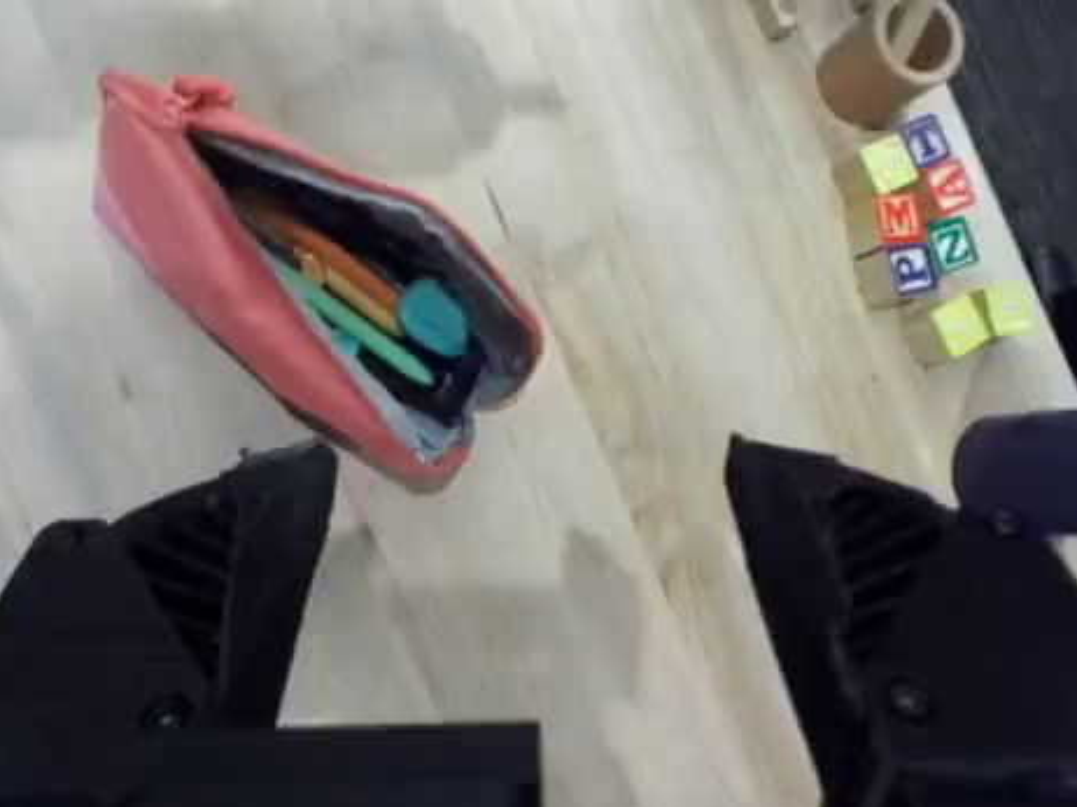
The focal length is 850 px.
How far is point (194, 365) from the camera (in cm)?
42.3
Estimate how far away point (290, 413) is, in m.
0.431
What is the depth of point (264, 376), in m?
0.382
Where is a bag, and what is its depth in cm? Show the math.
Position in the image: (155, 199)
Opposite edges: (100, 102), (490, 409)
Apparent size = √((490 − 100)² + (409 − 102)²) = 496 px
Physical size ≈ 22.0 cm
Depth = focal length × physical size ÷ apparent size = 850 × 22.0 ÷ 496 = 37.7 cm
